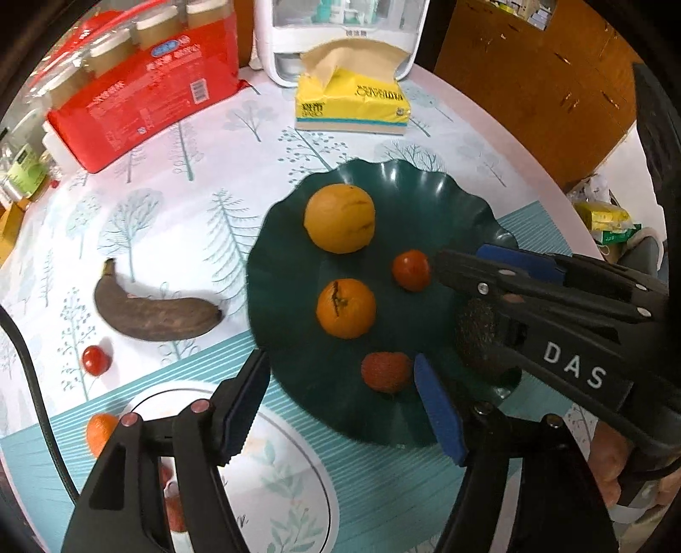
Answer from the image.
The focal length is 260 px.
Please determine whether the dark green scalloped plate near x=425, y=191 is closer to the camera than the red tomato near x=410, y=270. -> No
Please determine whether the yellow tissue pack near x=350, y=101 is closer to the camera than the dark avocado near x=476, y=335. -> No
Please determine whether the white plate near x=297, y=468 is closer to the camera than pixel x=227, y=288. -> Yes
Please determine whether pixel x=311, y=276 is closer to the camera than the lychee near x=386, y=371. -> No
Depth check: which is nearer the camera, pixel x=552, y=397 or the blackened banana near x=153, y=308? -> blackened banana near x=153, y=308
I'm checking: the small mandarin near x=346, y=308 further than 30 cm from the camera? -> No
